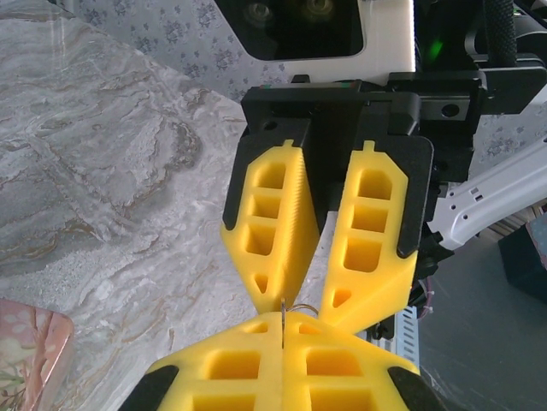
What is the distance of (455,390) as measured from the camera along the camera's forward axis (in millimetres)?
477

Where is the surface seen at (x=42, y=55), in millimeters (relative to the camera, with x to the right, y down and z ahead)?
(-386, -247, 544)

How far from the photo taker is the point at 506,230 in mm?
765

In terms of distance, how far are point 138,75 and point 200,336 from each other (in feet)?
1.571

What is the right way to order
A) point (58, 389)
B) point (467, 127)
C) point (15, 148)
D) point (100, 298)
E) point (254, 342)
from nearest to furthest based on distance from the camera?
point (254, 342) < point (467, 127) < point (58, 389) < point (100, 298) < point (15, 148)

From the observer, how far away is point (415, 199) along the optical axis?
4.08 inches

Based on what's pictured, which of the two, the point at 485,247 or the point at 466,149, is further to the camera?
the point at 485,247

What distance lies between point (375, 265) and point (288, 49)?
8.2cm

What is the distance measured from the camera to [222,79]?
731mm

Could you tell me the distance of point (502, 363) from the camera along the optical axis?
545 millimetres

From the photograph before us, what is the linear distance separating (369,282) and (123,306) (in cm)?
34.6

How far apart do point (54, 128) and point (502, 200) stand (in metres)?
0.591

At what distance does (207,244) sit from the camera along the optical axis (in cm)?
45.9

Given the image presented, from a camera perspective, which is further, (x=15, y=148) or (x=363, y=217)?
(x=15, y=148)

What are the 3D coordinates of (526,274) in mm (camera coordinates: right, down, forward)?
(485, 133, 645)

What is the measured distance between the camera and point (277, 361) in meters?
0.065

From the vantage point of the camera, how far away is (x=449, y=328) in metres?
0.544
